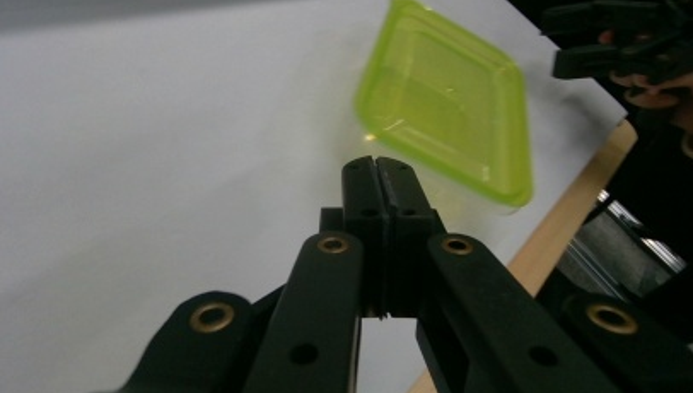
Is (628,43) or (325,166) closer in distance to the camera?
(325,166)

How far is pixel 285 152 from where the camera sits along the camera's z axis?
217mm

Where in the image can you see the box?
(451, 96)

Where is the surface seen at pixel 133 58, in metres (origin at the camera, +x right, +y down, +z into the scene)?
(-0.120, -0.078, 0.209)

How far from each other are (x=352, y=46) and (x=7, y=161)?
229 millimetres

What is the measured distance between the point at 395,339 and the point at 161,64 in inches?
7.87

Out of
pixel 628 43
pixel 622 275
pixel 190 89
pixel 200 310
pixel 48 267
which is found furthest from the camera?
pixel 622 275

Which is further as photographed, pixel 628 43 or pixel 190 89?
pixel 628 43

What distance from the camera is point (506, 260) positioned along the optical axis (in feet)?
0.792

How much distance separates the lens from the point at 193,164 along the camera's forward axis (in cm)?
18.9

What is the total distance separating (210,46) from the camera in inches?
9.33

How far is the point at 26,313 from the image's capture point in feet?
0.434

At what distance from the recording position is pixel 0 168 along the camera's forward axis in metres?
0.154

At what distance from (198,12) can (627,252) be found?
157.3 centimetres

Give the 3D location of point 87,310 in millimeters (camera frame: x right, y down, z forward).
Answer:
(-98, 43, 140)

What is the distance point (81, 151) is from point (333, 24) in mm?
210

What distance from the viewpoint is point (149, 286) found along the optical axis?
6.01 inches

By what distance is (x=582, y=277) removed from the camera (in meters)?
1.149
